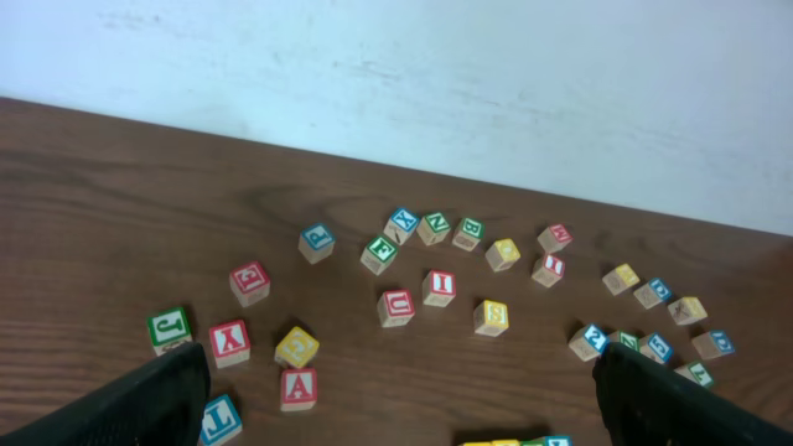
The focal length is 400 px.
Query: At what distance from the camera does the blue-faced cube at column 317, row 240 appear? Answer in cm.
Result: 45.4
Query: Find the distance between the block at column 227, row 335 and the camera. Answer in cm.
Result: 36.8
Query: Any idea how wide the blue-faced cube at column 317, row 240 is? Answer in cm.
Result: 4.2
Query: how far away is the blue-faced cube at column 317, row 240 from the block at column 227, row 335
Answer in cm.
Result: 13.7
